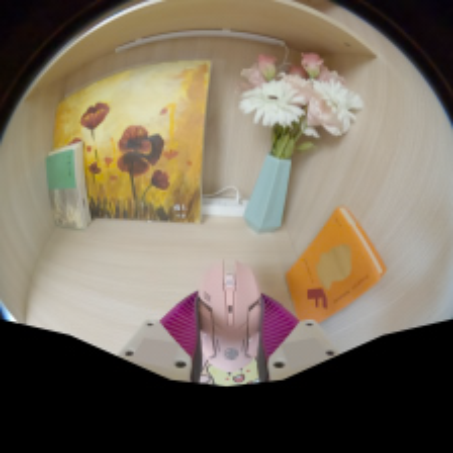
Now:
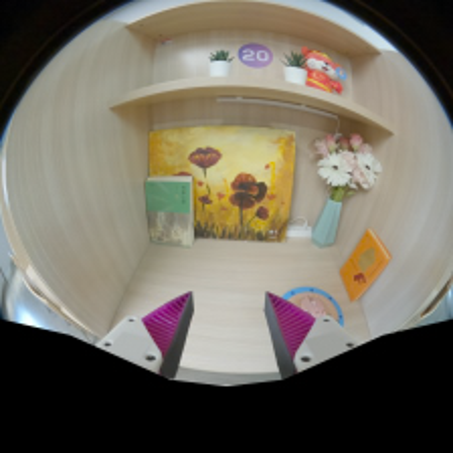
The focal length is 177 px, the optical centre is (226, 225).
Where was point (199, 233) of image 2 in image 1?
[94, 212]
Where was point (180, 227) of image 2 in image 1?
[71, 206]
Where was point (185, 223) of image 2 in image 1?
[74, 200]
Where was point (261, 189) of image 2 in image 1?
[155, 144]
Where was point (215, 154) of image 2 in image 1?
[103, 109]
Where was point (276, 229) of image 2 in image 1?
[183, 203]
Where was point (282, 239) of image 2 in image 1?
[195, 219]
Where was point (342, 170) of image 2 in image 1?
[285, 101]
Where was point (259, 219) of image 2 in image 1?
[158, 189]
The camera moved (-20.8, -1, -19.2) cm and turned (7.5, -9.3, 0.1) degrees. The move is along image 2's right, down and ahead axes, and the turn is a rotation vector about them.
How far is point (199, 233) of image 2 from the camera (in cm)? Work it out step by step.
In image 1: (94, 212)
Lens distortion: too large to triangulate
Estimated depth ≈ 65.4 cm
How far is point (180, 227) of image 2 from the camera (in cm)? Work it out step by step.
In image 1: (71, 206)
Lens distortion: too large to triangulate
Estimated depth ≈ 60.2 cm
